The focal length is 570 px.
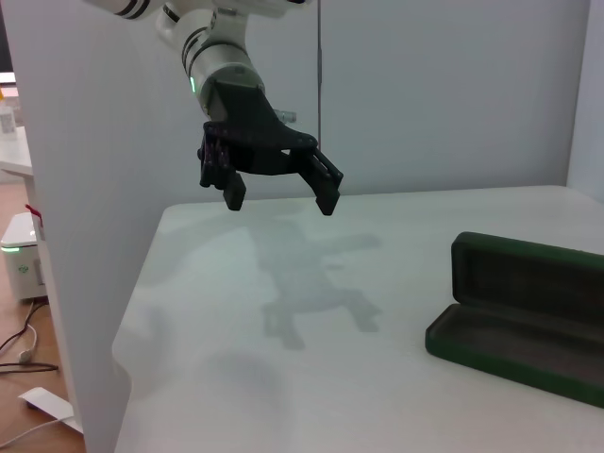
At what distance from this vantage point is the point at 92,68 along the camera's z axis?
704 millimetres

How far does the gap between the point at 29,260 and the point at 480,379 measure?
217.7cm

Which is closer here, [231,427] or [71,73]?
[231,427]

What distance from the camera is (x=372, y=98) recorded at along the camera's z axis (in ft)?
2.560

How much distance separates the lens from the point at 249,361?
424 mm

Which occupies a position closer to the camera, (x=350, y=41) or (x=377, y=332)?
(x=377, y=332)

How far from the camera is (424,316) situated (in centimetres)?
49.1

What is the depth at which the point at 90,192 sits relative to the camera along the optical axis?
2.496 ft

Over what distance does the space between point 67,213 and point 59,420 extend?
98.0cm

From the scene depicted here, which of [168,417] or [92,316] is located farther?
[92,316]

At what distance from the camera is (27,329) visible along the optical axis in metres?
2.017

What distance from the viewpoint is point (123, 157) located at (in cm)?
75.0

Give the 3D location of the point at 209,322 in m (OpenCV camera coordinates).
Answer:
(-0.083, 0.078, 0.476)

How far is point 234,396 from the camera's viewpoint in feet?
1.267

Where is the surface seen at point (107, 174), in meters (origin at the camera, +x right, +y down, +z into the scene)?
(-0.264, -0.071, 0.755)

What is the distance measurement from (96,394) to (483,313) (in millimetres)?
643

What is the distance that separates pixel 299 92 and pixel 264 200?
15.2 centimetres
